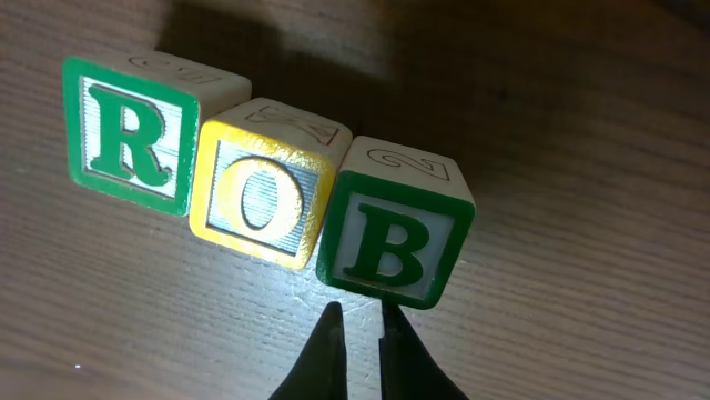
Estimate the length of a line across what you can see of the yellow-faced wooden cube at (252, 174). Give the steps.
Actual size ≈ 3.0 cm
Opposite edges: (197, 155), (327, 200)
Size in pixels = sqrt((327 - 197)^2 + (200 - 155)^2) = 138 px
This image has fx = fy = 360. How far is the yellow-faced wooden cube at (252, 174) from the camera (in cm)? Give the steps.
Depth = focal length * actual size / size in pixels = 360 * 3.0 / 138 = 7.8 cm
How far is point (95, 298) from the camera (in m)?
0.14
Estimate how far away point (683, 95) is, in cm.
8.9
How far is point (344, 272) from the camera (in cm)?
8.4
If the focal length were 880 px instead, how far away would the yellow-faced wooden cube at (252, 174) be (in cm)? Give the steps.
Depth = focal length * actual size / size in pixels = 880 * 3.0 / 138 = 19.1 cm
